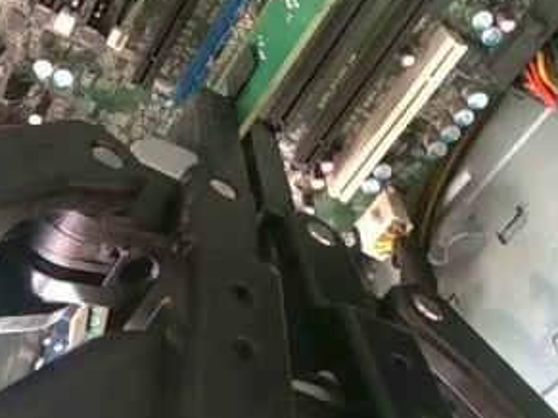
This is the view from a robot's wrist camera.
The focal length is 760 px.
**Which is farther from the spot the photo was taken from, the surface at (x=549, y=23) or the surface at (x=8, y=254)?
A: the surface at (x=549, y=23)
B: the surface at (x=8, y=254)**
A

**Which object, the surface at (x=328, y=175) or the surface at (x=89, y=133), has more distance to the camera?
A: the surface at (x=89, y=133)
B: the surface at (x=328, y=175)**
B

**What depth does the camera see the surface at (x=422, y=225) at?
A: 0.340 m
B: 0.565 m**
A

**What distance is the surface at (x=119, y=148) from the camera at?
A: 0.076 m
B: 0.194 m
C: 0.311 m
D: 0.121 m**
D

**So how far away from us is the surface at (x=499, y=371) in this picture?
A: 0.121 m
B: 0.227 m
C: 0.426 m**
A

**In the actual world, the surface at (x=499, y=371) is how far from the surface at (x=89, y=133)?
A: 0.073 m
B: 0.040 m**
A

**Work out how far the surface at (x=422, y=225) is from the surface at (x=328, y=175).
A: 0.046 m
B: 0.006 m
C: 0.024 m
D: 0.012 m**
A

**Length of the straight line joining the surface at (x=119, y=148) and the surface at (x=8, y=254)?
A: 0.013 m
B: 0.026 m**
B

